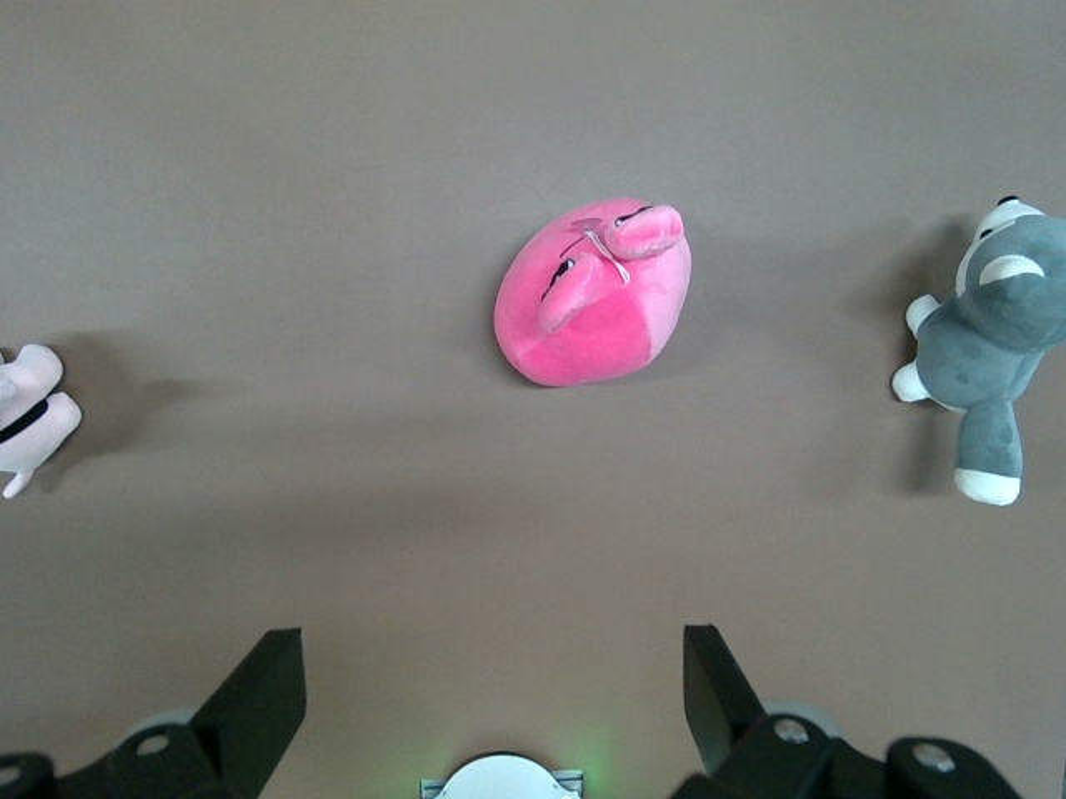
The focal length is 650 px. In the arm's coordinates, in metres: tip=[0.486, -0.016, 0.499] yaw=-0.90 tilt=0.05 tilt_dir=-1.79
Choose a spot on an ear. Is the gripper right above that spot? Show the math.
Ear: at (635, 237)
Spot straight below the gripper: (507, 386)
Gap right in the image ≈ 0.096 m
Gap up in the image ≈ 0.131 m
Image right, in the arm's axes = (cos(yaw), sin(yaw)) = (cos(-0.90), sin(-0.90)) = (0.622, -0.783)
Image up, in the arm's axes = (-sin(yaw), cos(yaw)) = (0.783, 0.622)
Move = gap right × image right + gap up × image up = 0.096 × (0.622, -0.783) + 0.131 × (0.783, 0.622) = (0.162, 0.006) m
Target = tip + move = (0.486, -0.016) + (0.162, 0.006) = (0.648, -0.010) m
Length of the move = √(0.162² + 0.006²) = 0.162 m
Lined up (within 0.02 m)? 0.162 ≥ 0.02, so no
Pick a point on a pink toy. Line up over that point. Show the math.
Pink toy: at (590, 298)
Spot straight below the gripper: (507, 386)
Gap right in the image ≈ 0.067 m
Gap up in the image ≈ 0.087 m
Image right, in the arm's axes = (cos(yaw), sin(yaw)) = (cos(-0.90), sin(-0.90)) = (0.622, -0.783)
Image up, in the arm's axes = (-sin(yaw), cos(yaw)) = (0.783, 0.622)
Move = gap right × image right + gap up × image up = 0.067 × (0.622, -0.783) + 0.087 × (0.783, 0.622) = (0.110, 0.002) m
Target = tip + move = (0.486, -0.016) + (0.110, 0.002) = (0.596, -0.014) m
Length of the move = √(0.110² + 0.002²) = 0.110 m
Lined up before moving (within 0.02 m)? 0.110 ≥ 0.02, so no
